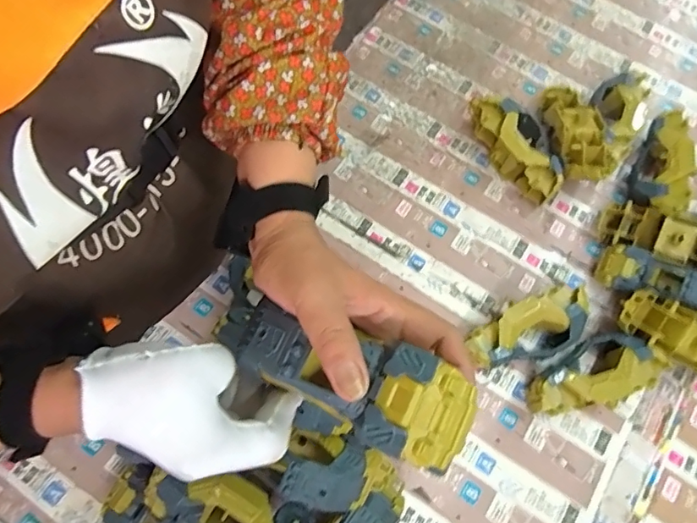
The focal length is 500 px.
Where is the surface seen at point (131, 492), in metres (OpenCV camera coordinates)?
(-0.216, 0.230, 0.493)

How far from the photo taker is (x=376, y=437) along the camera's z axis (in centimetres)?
26.1

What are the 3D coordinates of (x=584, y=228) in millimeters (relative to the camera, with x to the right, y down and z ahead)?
(326, -46, 685)

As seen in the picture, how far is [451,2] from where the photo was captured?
82.0 cm

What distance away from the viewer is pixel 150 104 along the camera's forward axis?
0.811 feet

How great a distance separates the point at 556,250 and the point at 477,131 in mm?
201

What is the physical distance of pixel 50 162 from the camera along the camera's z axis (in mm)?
238

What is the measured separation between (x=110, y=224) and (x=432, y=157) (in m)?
0.485

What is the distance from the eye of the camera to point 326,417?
1.437ft

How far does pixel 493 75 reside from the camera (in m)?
0.757

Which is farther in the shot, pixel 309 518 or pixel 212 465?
pixel 309 518

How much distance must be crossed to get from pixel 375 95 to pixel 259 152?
0.458 meters

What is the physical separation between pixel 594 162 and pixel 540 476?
394mm

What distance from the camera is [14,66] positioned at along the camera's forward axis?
0.639ft

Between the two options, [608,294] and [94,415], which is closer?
[94,415]

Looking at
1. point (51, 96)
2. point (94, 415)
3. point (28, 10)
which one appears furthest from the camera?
point (94, 415)

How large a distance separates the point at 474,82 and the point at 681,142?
29.3 centimetres

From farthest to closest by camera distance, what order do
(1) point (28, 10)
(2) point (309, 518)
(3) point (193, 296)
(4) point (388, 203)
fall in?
(4) point (388, 203) > (3) point (193, 296) > (2) point (309, 518) > (1) point (28, 10)

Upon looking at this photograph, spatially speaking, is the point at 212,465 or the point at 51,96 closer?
the point at 51,96

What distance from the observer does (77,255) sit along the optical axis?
332 mm

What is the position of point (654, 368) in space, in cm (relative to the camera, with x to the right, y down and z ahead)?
(34.8, 12.2, 56.4)

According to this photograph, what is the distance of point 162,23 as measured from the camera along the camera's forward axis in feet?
0.766

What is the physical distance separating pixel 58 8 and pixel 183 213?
19.1cm
